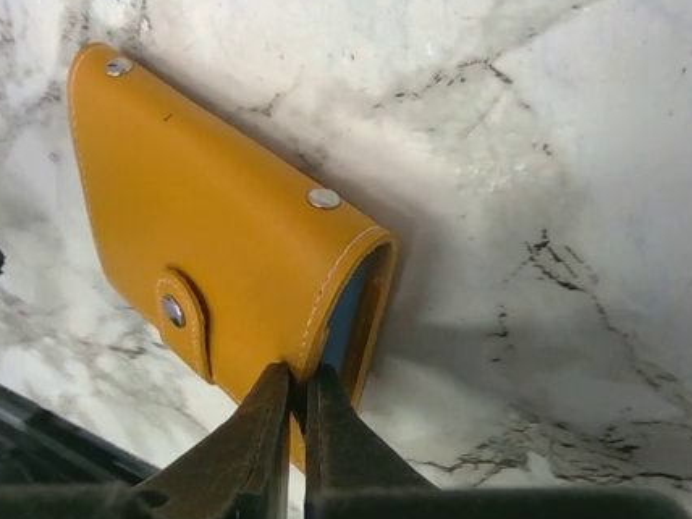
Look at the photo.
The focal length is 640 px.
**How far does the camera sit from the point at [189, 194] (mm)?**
150 mm

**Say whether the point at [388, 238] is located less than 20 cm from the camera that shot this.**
yes

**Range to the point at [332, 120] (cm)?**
13.9 cm

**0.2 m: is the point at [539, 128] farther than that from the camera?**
no

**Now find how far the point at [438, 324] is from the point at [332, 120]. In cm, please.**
5.1 cm

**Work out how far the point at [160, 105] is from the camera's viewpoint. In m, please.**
0.155 m

